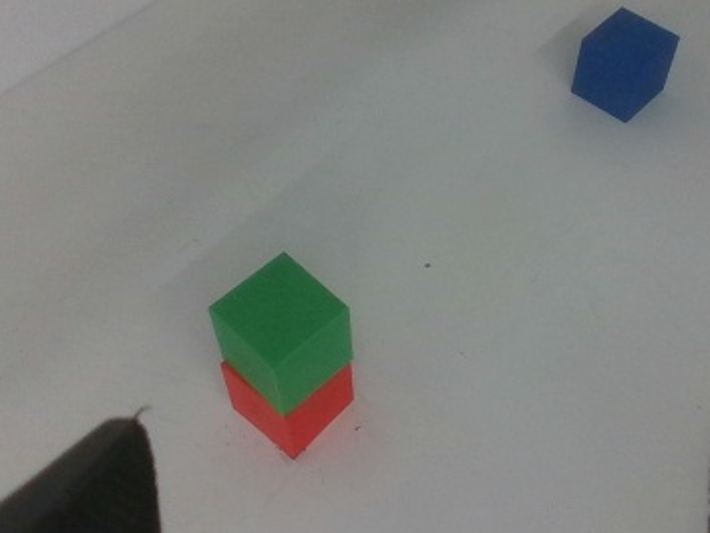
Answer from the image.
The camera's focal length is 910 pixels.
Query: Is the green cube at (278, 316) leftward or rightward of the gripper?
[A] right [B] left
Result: [B]
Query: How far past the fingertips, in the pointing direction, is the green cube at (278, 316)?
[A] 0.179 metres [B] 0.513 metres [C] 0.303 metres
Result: [C]
